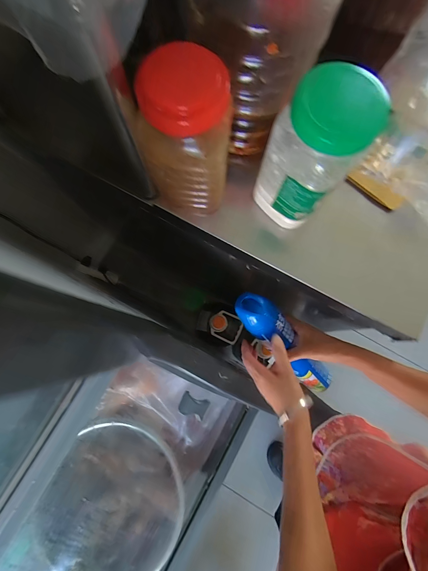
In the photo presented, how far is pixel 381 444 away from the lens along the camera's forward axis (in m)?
0.53

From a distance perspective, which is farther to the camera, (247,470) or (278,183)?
(247,470)

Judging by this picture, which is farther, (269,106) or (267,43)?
(269,106)

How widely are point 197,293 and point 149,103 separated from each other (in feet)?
2.77

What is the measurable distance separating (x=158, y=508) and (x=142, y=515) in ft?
0.11

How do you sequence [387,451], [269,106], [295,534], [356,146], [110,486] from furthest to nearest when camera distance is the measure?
[110,486]
[387,451]
[269,106]
[295,534]
[356,146]

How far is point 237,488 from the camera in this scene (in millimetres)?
1041

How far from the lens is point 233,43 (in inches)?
11.25

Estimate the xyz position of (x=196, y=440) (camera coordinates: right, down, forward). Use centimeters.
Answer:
(-3.9, 34.6, 60.4)

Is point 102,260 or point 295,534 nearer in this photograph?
point 295,534

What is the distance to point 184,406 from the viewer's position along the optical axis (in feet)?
1.59

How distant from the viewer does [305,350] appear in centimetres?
48.3

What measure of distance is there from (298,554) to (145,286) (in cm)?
97.2

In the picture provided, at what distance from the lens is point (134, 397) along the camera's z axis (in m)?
0.58

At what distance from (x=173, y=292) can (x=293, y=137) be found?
0.88 metres

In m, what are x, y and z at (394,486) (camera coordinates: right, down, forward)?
(0.304, 0.339, 0.456)

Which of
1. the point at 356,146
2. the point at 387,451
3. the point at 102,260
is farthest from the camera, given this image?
the point at 102,260

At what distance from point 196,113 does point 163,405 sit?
0.55m

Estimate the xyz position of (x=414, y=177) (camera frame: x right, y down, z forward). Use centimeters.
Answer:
(33.6, -18.0, 45.4)

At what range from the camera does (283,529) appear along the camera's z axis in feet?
0.98

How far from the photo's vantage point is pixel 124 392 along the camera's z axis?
1.896 feet

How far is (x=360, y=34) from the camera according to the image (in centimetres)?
40.1

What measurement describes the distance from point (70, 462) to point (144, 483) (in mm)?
168
